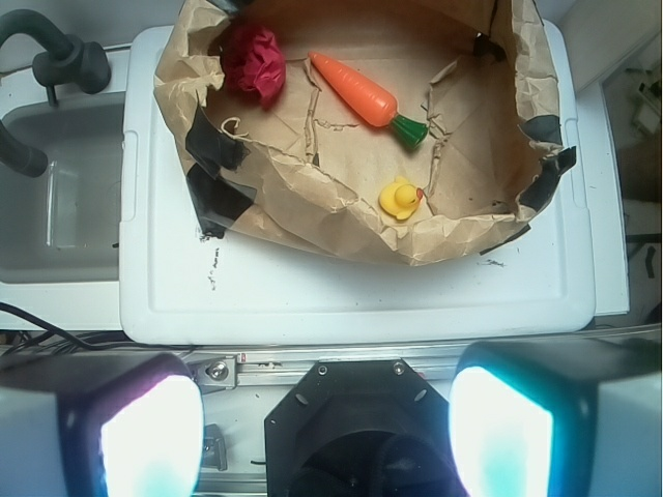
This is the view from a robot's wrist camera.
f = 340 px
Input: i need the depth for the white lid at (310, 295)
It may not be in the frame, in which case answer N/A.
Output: ~11.5 in
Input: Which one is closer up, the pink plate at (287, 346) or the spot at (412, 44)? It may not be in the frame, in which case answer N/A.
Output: N/A
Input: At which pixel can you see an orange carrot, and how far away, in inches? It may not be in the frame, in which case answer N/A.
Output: (357, 91), 11.3 in
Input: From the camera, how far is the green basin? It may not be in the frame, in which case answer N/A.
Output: N/A
